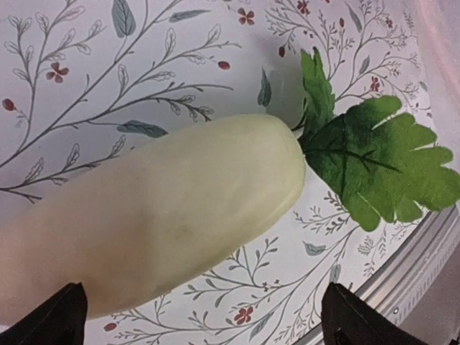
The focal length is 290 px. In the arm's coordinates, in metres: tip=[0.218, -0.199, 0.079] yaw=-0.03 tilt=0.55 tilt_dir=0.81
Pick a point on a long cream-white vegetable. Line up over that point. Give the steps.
Long cream-white vegetable: pixel (146, 221)
Spot straight below the gripper: (187, 281)
Error right in the image ≈ -0.016 m
Error up in the image ≈ 0.028 m
Image right, in the arm's axes = (cos(yaw), sin(yaw)) = (cos(-0.03), sin(-0.03)) = (1.000, -0.030)
Image up, in the arm's axes = (-sin(yaw), cos(yaw)) = (0.030, 1.000)
Move = error right * image right + error up * image up = -0.016 * (1.000, -0.030) + 0.028 * (0.030, 1.000) = (-0.015, 0.028) m
Target = tip + move = (0.218, -0.199) + (-0.015, 0.028) = (0.203, -0.171) m
Distance to move = sqrt((-0.015)^2 + 0.028^2) = 0.032 m
Lined up to begin with (within 0.02 m)? 0.032 >= 0.02, so no
